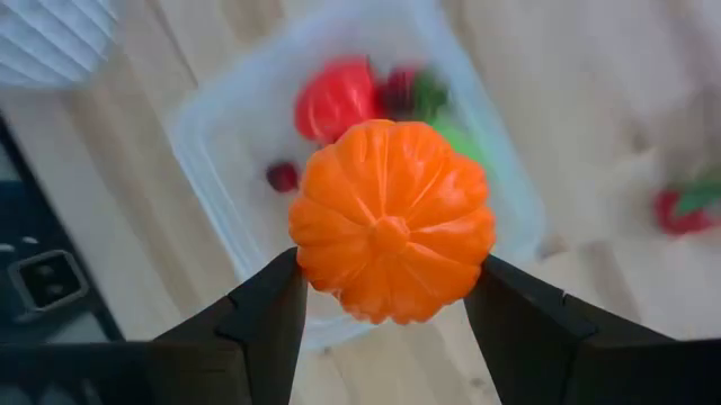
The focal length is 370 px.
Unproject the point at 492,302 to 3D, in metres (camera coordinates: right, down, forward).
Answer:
(0.031, 0.024, 0.086)

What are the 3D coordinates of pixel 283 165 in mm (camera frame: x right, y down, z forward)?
(-55, -25, 266)

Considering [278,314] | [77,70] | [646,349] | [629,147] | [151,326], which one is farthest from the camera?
[151,326]

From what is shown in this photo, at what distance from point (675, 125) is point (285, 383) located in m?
0.269

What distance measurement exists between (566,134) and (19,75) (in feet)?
1.221

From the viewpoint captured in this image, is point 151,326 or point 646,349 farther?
point 151,326

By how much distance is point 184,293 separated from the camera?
31.8cm

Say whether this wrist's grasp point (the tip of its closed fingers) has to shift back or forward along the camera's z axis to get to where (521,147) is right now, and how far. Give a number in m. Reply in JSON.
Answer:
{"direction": "forward", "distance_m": 0.134}

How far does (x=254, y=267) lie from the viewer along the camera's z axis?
0.977 ft

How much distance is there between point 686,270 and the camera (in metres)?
0.236

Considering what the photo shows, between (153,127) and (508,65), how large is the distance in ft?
0.893

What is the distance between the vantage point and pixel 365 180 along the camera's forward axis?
8.5cm

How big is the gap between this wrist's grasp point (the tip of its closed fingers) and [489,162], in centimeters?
16.6

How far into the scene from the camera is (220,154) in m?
0.288

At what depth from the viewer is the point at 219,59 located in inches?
10.85

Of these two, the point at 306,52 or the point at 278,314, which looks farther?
the point at 306,52

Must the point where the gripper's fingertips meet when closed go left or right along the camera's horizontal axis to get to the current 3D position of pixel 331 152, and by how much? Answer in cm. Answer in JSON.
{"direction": "left", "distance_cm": 1.7}

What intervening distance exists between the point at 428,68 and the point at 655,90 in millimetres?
138

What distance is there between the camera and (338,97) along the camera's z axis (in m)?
0.209

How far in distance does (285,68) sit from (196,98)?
0.253ft

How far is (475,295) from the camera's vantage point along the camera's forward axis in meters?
0.094

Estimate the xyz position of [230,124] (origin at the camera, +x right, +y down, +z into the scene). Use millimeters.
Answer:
(-99, -59, 282)

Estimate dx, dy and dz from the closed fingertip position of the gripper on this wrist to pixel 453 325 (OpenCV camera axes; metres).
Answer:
(0.060, 0.075, 0.165)

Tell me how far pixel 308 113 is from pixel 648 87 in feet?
0.683

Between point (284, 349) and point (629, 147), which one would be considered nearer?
point (284, 349)

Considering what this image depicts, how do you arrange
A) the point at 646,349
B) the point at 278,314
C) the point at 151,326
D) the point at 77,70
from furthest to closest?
the point at 151,326 > the point at 77,70 > the point at 278,314 > the point at 646,349

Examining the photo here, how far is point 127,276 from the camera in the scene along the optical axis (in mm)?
327
